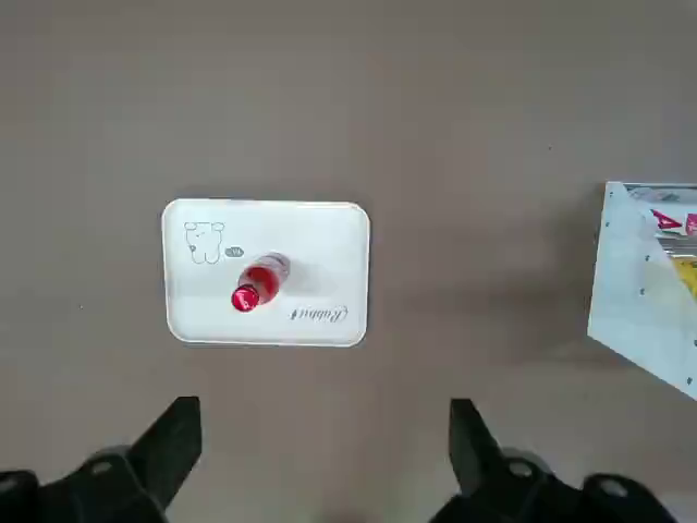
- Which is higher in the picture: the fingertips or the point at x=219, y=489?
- The fingertips
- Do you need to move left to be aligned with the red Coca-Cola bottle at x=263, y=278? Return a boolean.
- True
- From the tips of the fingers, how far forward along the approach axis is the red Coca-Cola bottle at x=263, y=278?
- 35.0 cm
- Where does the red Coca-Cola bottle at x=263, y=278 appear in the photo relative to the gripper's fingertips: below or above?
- Above
